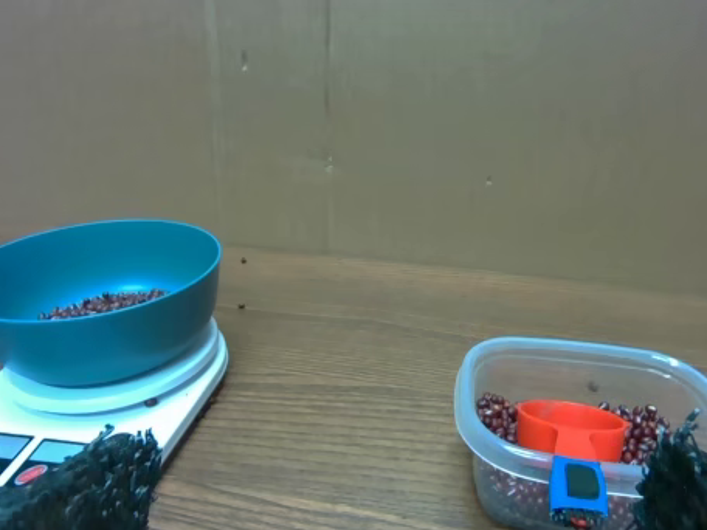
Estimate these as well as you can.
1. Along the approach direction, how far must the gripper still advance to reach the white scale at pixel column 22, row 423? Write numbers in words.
One hundred seventy-six millimetres.
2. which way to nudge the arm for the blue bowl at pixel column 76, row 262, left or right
Left.
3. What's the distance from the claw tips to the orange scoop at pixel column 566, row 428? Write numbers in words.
Two hundred nine millimetres.
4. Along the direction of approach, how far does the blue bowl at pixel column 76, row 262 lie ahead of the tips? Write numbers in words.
Three hundred two millimetres.
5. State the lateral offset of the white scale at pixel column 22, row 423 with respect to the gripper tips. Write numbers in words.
Left by two hundred forty-four millimetres.
